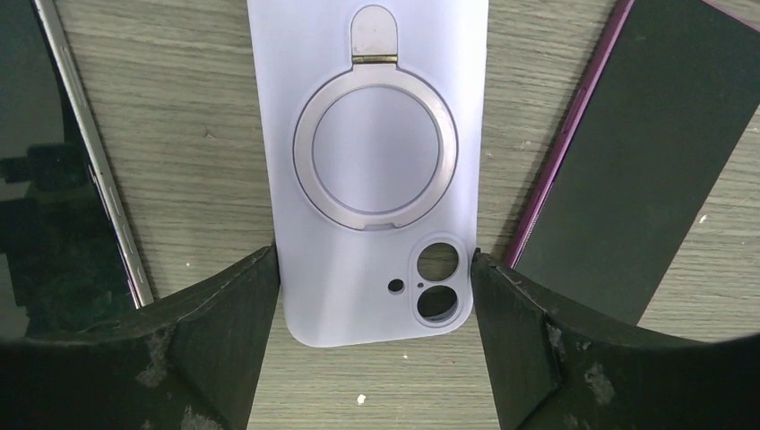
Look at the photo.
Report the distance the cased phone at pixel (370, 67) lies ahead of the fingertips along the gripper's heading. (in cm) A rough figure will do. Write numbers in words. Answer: Three centimetres.
